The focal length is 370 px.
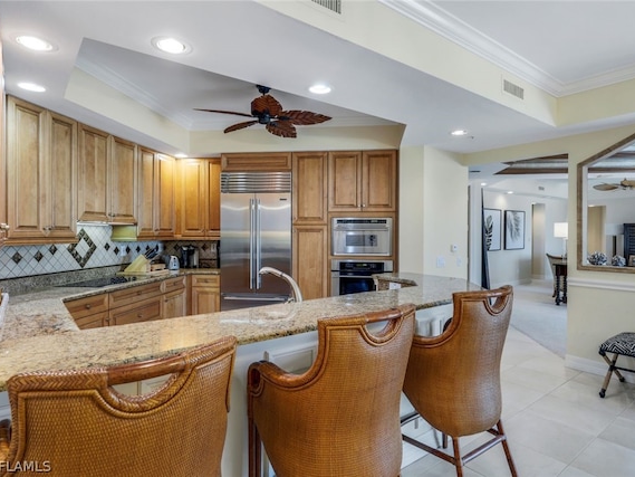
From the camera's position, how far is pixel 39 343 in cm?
123

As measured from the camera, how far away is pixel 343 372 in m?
1.14

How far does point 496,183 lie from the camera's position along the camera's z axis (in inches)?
299

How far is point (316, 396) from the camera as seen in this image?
1.17 meters

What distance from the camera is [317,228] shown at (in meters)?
4.30

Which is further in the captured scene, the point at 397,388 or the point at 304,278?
the point at 304,278

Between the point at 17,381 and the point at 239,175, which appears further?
the point at 239,175

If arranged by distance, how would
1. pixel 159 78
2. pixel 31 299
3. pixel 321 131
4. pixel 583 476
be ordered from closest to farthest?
pixel 583 476, pixel 31 299, pixel 159 78, pixel 321 131

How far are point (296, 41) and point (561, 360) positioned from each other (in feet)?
13.4

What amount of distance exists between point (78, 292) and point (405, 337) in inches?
106

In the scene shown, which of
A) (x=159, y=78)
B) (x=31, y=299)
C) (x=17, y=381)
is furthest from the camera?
(x=159, y=78)

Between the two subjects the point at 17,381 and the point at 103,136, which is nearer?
the point at 17,381

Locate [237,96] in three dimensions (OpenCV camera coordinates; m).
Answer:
(-0.76, -1.35, 3.56)

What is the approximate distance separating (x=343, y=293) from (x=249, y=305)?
1.12 m

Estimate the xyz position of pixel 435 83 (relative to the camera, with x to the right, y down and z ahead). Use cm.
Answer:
(76, -100, 236)

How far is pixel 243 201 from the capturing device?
14.4 feet

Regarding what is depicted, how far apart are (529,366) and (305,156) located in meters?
3.29

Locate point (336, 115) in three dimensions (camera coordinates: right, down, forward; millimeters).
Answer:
(214, -1364, 4113)

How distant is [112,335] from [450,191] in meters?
3.91

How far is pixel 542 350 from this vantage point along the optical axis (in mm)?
4245

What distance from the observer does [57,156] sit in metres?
2.99

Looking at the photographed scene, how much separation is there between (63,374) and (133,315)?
3.05 metres

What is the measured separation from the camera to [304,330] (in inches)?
55.3
